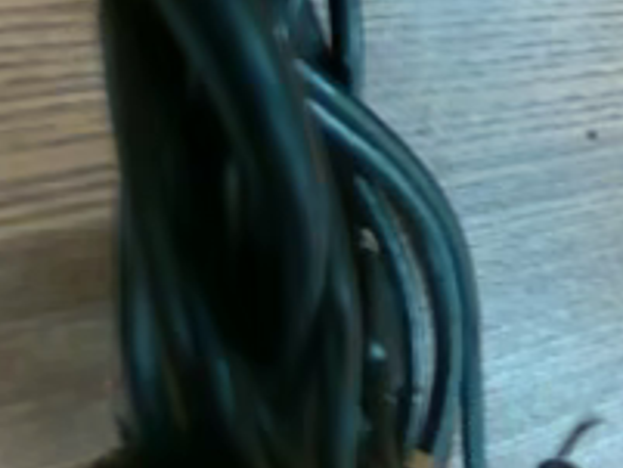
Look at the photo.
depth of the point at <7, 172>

It's about 6.3 inches away.

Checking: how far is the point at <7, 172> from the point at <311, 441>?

It comes to 3.0 inches.

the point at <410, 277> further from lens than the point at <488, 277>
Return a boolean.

false

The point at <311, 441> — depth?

Somewhere near 4.3 inches.

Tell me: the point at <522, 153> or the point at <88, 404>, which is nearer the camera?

Pretty sure it's the point at <88, 404>.

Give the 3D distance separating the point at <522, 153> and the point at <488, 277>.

roughly 1.2 inches

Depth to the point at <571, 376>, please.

Estimated at 10.1 inches.

